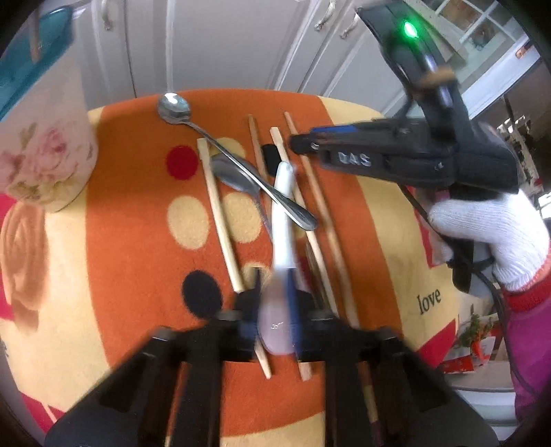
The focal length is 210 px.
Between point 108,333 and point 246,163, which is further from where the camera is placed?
point 246,163

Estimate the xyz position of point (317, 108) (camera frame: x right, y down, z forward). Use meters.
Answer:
(0.055, -0.143, 0.229)

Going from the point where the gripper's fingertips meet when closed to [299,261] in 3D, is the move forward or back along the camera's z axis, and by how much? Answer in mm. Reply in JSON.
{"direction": "forward", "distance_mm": 30}

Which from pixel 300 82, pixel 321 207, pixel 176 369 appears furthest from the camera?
pixel 300 82

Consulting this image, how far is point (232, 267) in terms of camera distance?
14.3 centimetres

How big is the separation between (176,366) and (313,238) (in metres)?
0.133

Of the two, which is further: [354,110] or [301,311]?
[354,110]

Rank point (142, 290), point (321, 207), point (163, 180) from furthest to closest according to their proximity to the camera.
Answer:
point (321, 207), point (163, 180), point (142, 290)

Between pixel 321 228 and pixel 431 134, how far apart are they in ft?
0.385

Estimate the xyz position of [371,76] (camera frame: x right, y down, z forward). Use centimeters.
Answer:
(30.0, -45.1, 47.7)

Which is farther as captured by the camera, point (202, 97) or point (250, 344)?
point (202, 97)

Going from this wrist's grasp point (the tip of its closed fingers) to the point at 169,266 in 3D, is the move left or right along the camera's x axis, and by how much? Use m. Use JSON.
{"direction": "left", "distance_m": 0.071}

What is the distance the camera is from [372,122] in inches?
6.13

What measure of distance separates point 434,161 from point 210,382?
0.120 meters

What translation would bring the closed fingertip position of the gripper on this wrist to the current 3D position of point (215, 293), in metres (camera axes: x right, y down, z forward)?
(-0.039, 0.012, 0.007)

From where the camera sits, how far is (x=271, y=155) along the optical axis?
0.607 ft

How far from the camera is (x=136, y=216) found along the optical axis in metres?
0.136

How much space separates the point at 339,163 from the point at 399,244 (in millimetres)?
143

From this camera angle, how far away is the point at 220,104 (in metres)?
0.190

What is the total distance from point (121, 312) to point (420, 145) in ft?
0.662

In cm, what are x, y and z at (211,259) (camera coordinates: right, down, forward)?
(-4.3, 2.4, 14.4)

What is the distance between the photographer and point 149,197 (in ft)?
0.471

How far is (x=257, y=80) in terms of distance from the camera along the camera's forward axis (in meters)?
0.457

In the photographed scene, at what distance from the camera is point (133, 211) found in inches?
5.38

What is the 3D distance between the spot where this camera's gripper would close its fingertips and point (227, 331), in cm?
5.8

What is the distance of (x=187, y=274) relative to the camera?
0.446 feet

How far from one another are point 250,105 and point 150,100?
4.39 inches
